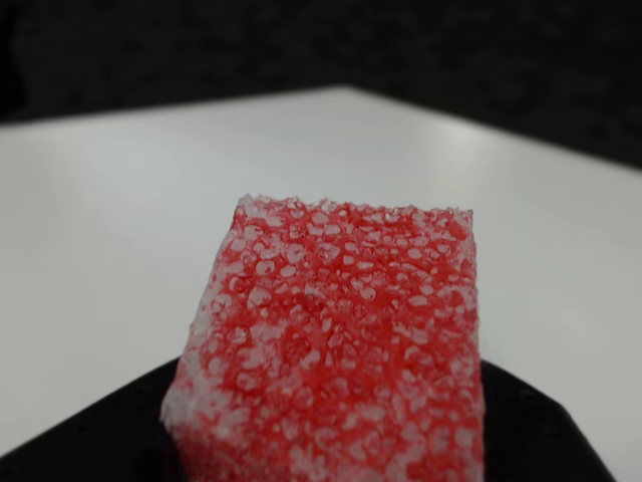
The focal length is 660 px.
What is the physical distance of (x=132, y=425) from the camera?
84mm

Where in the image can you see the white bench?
[150, 201]
